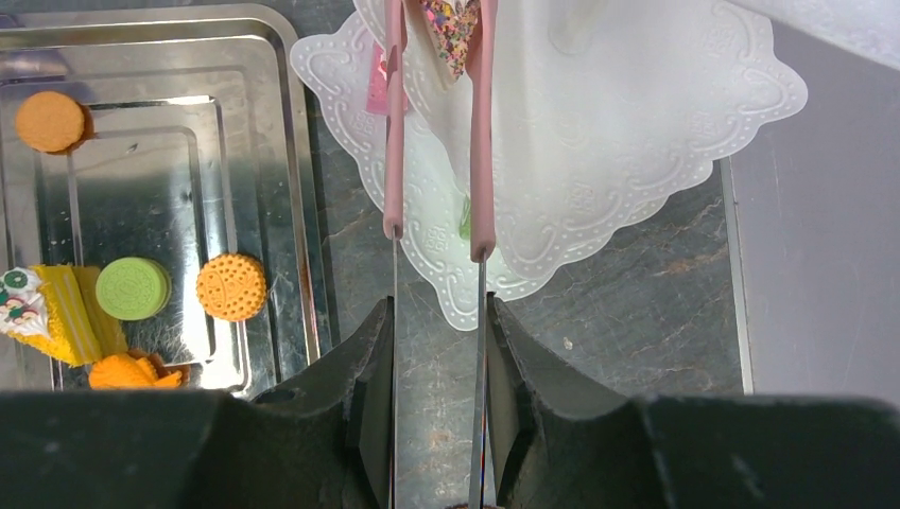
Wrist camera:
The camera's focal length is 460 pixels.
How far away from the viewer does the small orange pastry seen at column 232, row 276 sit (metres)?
0.329
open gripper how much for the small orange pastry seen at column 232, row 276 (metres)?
0.048
